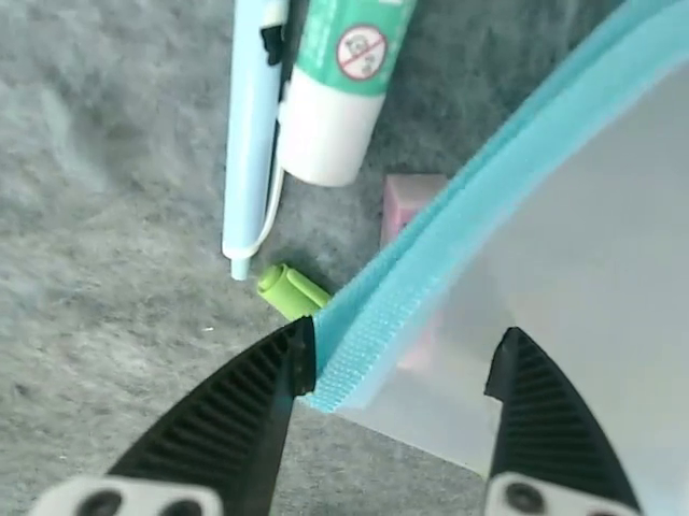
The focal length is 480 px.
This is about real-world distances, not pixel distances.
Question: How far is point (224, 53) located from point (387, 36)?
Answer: 0.038 m

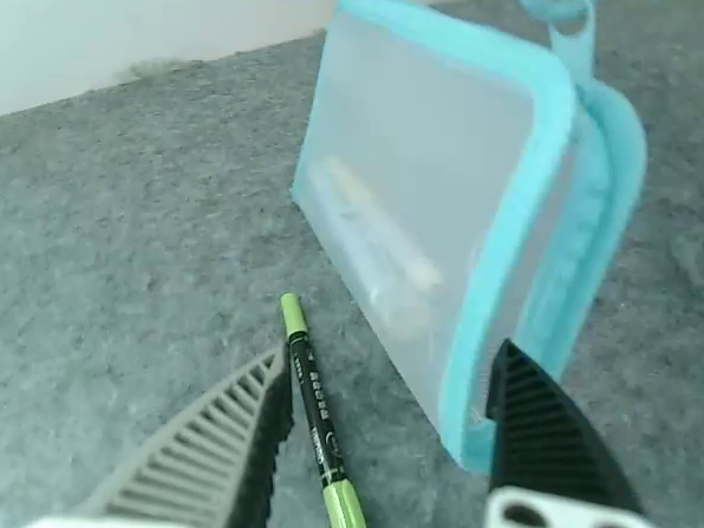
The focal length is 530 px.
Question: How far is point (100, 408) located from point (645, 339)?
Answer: 0.249 m

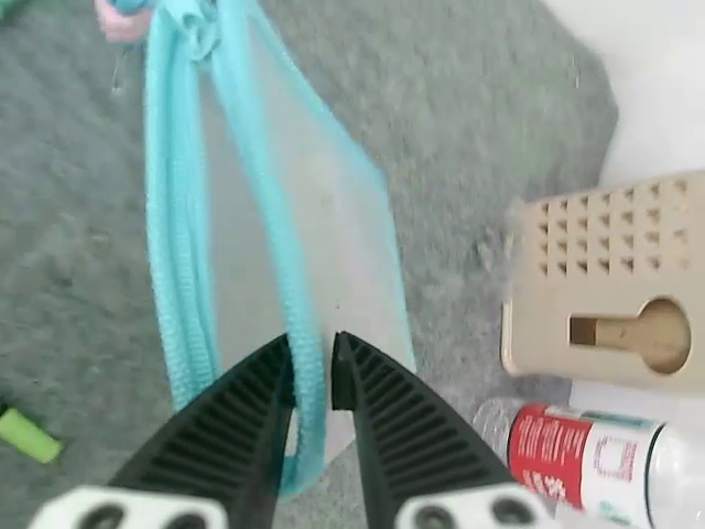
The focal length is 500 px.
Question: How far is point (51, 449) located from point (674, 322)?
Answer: 0.320 m

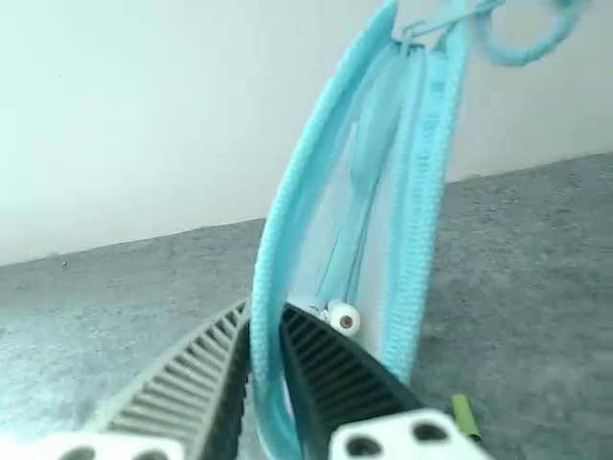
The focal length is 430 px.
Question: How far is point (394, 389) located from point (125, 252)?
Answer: 0.404 m

